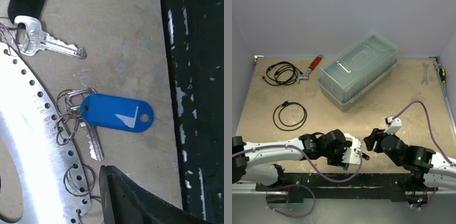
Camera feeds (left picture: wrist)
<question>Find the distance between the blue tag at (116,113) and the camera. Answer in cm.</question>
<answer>The camera is 18.2 cm from the blue tag at (116,113).</answer>
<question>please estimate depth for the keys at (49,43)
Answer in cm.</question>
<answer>Somewhere near 17.9 cm.</answer>
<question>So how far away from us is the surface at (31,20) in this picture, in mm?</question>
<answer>Estimated at 175 mm.</answer>
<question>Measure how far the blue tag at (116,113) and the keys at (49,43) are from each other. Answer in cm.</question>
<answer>Around 6.6 cm.</answer>
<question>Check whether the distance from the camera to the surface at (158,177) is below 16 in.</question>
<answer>yes</answer>
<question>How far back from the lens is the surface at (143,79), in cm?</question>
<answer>About 18.1 cm from the camera.</answer>
